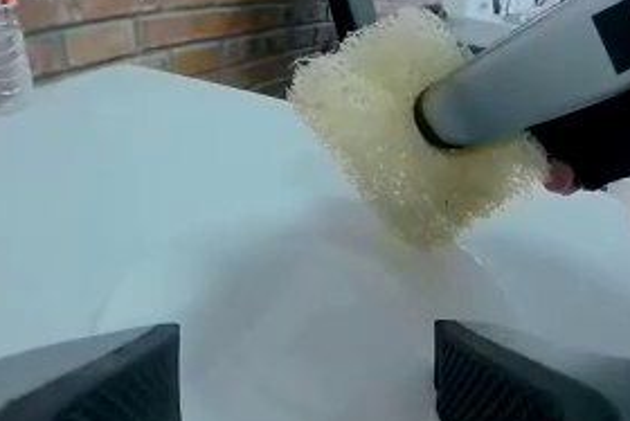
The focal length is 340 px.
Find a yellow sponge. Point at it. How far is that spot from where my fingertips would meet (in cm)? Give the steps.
Where the fingertips would meet: at (335, 319), depth ≈ 11.0 cm
Yellow sponge: at (408, 129), depth ≈ 11.5 cm
Forward = object depth - fingertip depth = 11.5 - 11.0 = 0.5 cm
Right of the fingertips ≈ 2.5 cm
Down from the fingertips ≈ -6.5 cm
Total distance = sqrt(forward^2 + right^2 + down^2) = sqrt(0.5^2 + 2.5^2 + (-6.5)^2) = 7.0 cm
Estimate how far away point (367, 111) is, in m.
0.114
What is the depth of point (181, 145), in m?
0.249
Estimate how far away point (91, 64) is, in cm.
40.7
